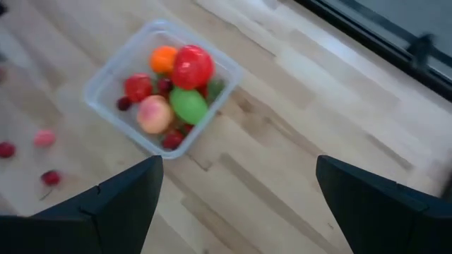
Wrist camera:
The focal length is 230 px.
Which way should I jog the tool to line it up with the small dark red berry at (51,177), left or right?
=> left
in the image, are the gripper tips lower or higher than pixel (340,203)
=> higher
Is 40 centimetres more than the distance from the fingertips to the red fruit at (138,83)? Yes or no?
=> yes
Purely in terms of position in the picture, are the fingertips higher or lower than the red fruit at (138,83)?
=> lower
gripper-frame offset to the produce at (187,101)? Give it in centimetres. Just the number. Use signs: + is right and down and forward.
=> (-6.5, +2.7, +22.2)
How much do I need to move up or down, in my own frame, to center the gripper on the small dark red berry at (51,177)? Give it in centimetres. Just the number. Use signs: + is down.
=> +12.8
